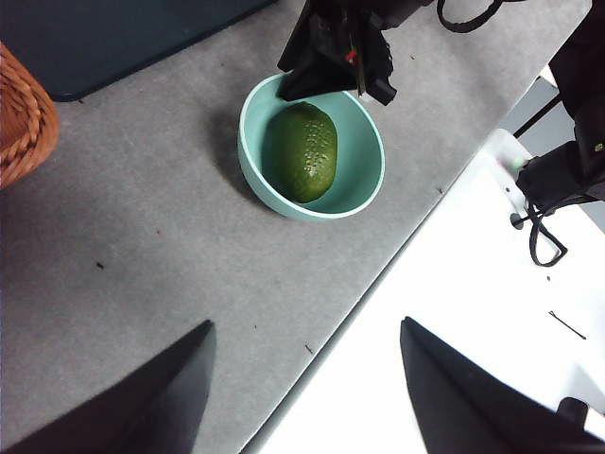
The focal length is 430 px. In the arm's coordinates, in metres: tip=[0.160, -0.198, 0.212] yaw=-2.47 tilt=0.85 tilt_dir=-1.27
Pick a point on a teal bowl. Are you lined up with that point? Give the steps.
Teal bowl: pixel (360, 163)
Going straight down, the gripper lands at: (200, 382)
Error right in the image ~ 0.110 m
Error up in the image ~ 0.173 m
Image right, in the arm's axes = (cos(yaw), sin(yaw)) = (cos(-2.47), sin(-2.47)) = (-0.783, -0.622)
Image up, in the arm's axes = (-sin(yaw), cos(yaw)) = (0.622, -0.783)
Move = error right * image right + error up * image up = 0.110 * (-0.783, -0.622) + 0.173 * (0.622, -0.783) = (0.021, -0.204) m
New position = tip + move = (0.160, -0.198) + (0.021, -0.204) = (0.181, -0.402) m
Length of the move = sqrt(0.021**2 + (-0.204)**2) = 0.205 m
Lined up (within 0.02 m)? 0.205 >= 0.02, so no
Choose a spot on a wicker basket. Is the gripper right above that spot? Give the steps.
Wicker basket: pixel (28, 113)
Going straight down, the gripper lands at: (200, 382)
Error right in the image ~ -0.117 m
Error up in the image ~ 0.129 m
Image right, in the arm's axes = (cos(yaw), sin(yaw)) = (cos(-2.47), sin(-2.47)) = (-0.783, -0.622)
Image up, in the arm's axes = (-sin(yaw), cos(yaw)) = (0.622, -0.783)
Move = error right * image right + error up * image up = -0.117 * (-0.783, -0.622) + 0.129 * (0.622, -0.783) = (0.172, -0.028) m
New position = tip + move = (0.160, -0.198) + (0.172, -0.028) = (0.332, -0.226) m
Length of the move = sqrt(0.172**2 + (-0.028)**2) = 0.174 m
Lined up (within 0.02 m)? 0.174 >= 0.02, so no
